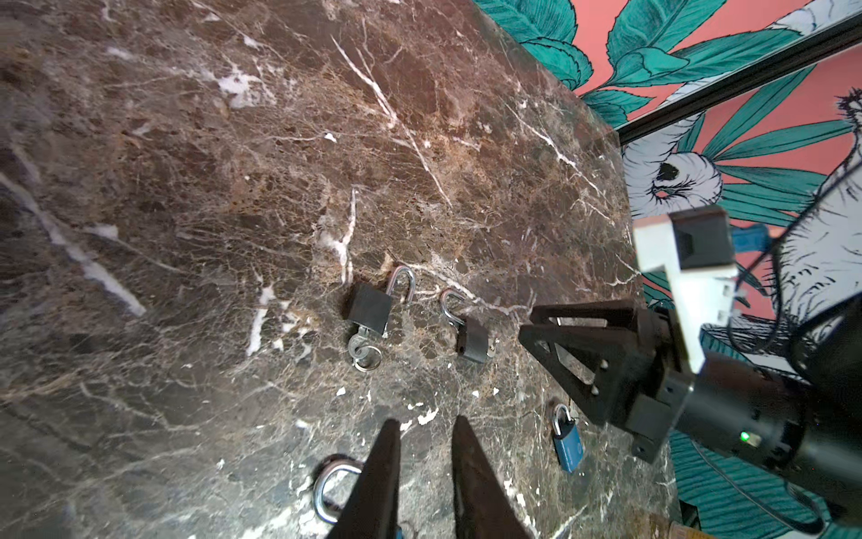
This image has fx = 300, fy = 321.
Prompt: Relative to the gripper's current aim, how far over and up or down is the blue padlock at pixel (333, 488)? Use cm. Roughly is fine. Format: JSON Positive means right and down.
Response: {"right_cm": -5, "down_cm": 12}

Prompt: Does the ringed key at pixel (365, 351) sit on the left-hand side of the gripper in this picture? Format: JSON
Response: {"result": true}

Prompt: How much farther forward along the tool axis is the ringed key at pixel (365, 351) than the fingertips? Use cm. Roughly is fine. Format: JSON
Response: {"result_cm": 10}

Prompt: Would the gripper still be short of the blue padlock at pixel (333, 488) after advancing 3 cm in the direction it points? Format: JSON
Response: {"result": true}

